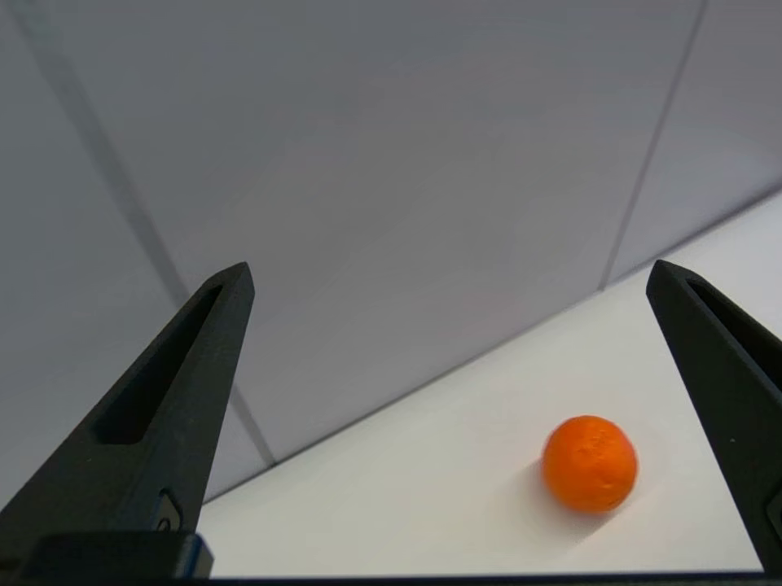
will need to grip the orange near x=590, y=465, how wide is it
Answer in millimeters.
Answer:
72 millimeters
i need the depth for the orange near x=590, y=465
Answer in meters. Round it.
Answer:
0.41 meters
